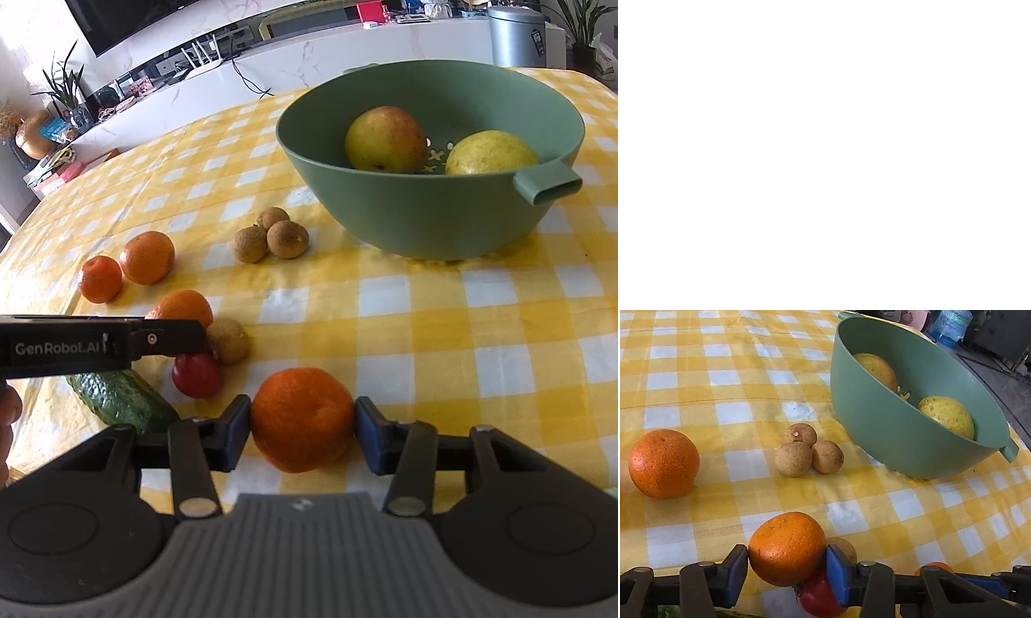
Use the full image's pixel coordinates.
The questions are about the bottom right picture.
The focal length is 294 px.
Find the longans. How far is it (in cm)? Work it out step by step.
Location: (793, 459)
Opposite edges: (774, 459), (812, 459)
Size in the image = 812 - 774 = 38 px
True size ≈ 2.8 cm
Distance from the camera = focal length × true size / size in the image = 294 × 2.8 / 38 = 21.7 cm
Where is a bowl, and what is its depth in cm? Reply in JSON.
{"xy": [887, 423], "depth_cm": 20.6}
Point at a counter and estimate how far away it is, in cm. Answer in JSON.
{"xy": [717, 384], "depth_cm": 26.9}
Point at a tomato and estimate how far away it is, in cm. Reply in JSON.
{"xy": [820, 599], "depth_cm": 14.5}
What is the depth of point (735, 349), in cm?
31.4
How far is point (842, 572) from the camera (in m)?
0.111
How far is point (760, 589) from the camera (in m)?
0.168
